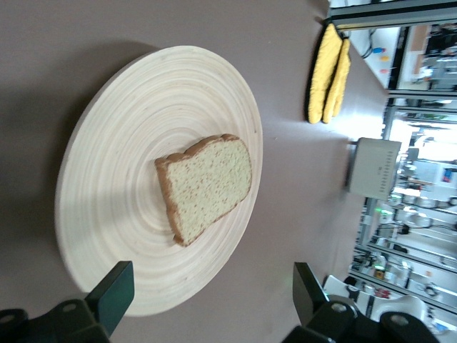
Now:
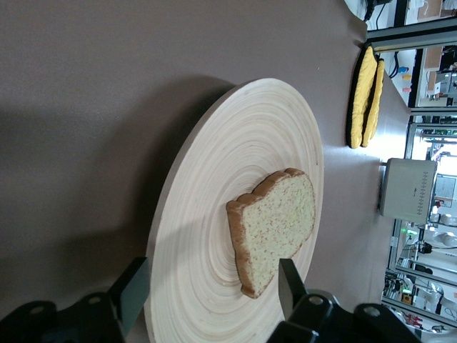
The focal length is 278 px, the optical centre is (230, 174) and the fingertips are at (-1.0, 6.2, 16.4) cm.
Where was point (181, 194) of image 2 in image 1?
[95, 143]
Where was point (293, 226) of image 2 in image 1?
[226, 186]
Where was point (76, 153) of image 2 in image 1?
out of view
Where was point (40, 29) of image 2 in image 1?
out of view
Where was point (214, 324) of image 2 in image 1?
[142, 264]
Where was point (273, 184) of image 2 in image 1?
[203, 145]
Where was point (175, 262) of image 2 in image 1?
[94, 204]
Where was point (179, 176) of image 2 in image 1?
[88, 125]
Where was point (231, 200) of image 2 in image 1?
[160, 157]
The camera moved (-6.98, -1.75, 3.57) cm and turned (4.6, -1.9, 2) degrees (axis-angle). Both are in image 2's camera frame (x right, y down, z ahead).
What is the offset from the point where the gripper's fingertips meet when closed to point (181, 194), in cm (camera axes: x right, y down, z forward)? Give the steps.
In image 1: (95, 143)
Lens distortion: small
With the camera's turn undone = (95, 143) rotated by (-4.6, 1.9, -2) degrees = (106, 170)
Parallax in x = 106 - 181 = -75 px
Pixels from centre = 106 - 230 = -124 px
Depth = (focal length · move right - pixels from centre · move ahead) / parallax = (278 · (-6.98) - (-124) · 3.57) / (-75) = (-1940.44 - (-442.68)) / (-75) = -1497.76 / (-75) = 20.0 cm
Right of the camera = (x - centre x) · depth / focal length = (181 - 230) · 20.0 / 278 = -3.5 cm
Down from the camera = (y - centre y) · depth / focal length = (194 - 174) · 20.0 / 278 = 1.4 cm
Offset = (right, down, depth) - fingertips = (-3.5, 1.4, 20.0) - (-1.0, 6.2, 16.4) = (-2.5, -4.8, 3.6) cm
Would closing now pinch that exact spot? no
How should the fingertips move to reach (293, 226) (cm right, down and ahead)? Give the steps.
In image 1: (226, 186)
Lens distortion: small
With the camera's turn undone = (226, 186) rotated by (-4.6, 1.9, -2) degrees = (236, 208)
Parallax in x = 236 - 293 = -57 px
Pixels from centre = 236 - 230 = 6 px
Depth = (focal length · move right - pixels from centre · move ahead) / parallax = (278 · (-6.98) - 6 · 3.57) / (-57) = (-1940.44 - 21.42) / (-57) = -1961.86 / (-57) = 34.4 cm
Right of the camera = (x - centre x) · depth / focal length = (293 - 230) · 34.4 / 278 = 7.8 cm
Down from the camera = (y - centre y) · depth / focal length = (226 - 174) · 34.4 / 278 = 6.4 cm
Offset = (right, down, depth) - fingertips = (7.8, 6.4, 34.4) - (-1.0, 6.2, 16.4) = (8.8, 0.2, 18.0) cm
Would closing now pinch that exact spot? no
